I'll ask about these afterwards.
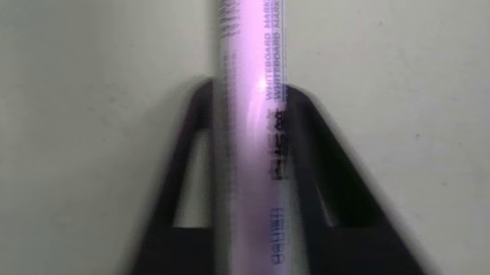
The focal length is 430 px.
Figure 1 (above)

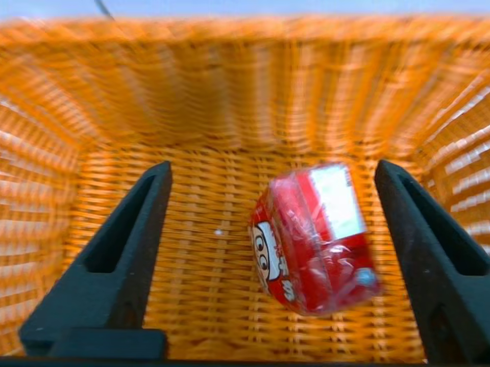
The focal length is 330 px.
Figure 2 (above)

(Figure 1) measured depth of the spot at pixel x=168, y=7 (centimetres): 12.5
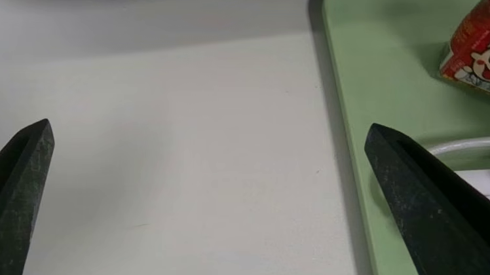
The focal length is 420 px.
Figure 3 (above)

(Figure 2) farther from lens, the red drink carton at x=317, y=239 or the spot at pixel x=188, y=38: spot at pixel x=188, y=38
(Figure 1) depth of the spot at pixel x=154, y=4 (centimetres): 12.4
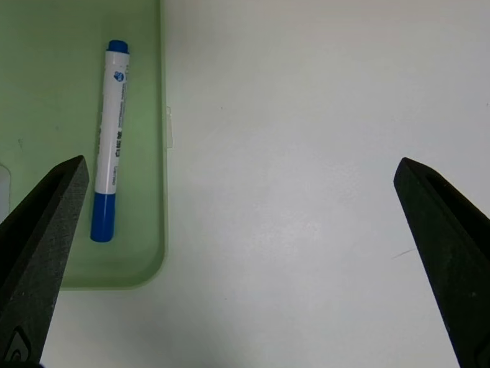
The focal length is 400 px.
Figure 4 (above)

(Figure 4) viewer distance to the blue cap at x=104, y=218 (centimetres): 29.1
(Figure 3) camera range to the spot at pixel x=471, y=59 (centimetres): 29.5
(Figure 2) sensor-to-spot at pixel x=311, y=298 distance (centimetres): 11.7
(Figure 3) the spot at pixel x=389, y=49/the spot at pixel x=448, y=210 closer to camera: spot at pixel x=448, y=210
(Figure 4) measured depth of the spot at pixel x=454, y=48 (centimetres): 31.9
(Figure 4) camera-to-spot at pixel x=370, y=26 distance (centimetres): 30.6
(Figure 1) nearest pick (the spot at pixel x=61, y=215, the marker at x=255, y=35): spot at pixel x=61, y=215
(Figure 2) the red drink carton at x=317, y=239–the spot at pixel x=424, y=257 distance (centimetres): 3.8
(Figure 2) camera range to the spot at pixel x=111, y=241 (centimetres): 8.8
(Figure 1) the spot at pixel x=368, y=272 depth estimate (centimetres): 9.3
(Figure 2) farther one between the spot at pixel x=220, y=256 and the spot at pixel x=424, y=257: spot at pixel x=220, y=256
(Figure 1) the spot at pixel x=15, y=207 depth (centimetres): 11.8
